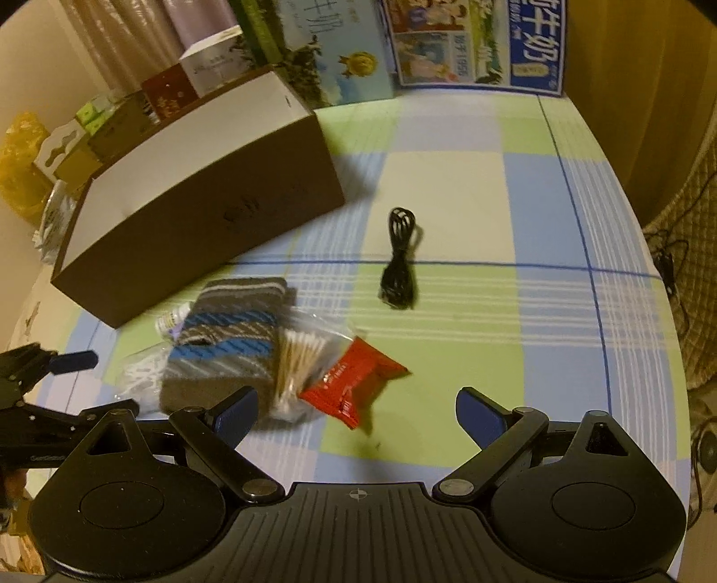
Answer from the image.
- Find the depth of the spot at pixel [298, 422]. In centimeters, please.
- About 25.3 centimeters.
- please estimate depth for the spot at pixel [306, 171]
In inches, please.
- That's 12.1 inches.
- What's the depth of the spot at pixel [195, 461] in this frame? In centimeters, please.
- It's about 7.0 centimeters away.
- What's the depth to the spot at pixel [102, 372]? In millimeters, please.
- Roughly 326 millimeters from the viewpoint.
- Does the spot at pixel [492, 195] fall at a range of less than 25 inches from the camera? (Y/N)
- Y.
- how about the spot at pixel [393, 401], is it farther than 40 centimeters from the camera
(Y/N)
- N.
